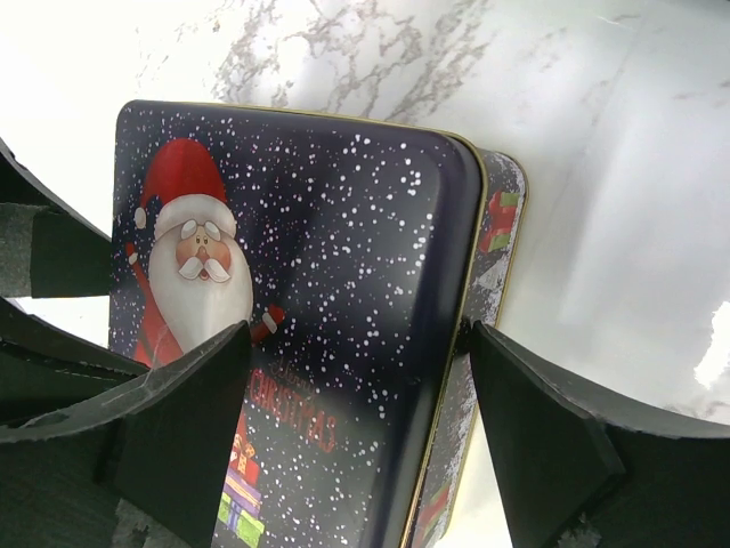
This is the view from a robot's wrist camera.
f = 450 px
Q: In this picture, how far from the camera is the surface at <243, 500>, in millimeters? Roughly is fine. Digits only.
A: 168
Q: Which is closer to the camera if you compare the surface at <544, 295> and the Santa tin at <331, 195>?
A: Santa tin at <331, 195>
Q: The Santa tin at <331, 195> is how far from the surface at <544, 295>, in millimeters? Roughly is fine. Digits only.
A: 86
